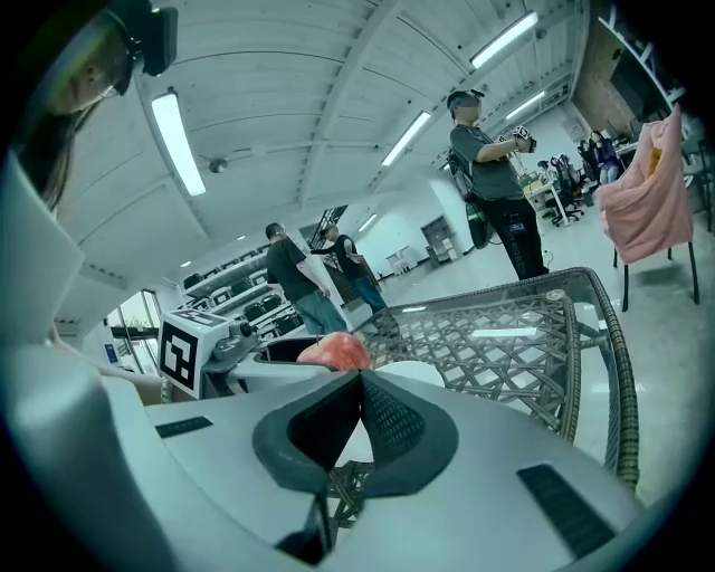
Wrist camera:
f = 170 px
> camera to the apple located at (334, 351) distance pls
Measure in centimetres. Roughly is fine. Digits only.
16
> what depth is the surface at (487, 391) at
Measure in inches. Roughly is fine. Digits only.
5
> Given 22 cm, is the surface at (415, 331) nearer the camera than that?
no
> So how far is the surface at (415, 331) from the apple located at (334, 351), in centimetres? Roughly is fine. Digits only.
27
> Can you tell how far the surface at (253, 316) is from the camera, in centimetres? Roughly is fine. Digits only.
224
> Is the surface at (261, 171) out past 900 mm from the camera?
yes
